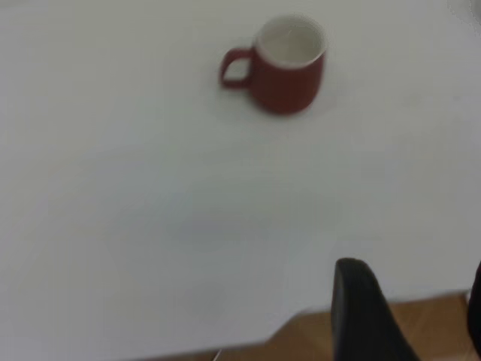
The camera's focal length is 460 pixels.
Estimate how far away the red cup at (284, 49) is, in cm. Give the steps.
Actual span ≈ 11.2 cm
Opposite edges: (255, 102), (302, 17)
Apparent span = sqrt((302 - 255)^2 + (102 - 17)^2) = 97 px
Distance from the camera = focal length * actual span / apparent span = 460 * 11.2 / 97 = 53.1 cm
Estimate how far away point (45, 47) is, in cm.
59.5
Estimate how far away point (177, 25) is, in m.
0.626
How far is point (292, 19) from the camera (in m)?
0.542
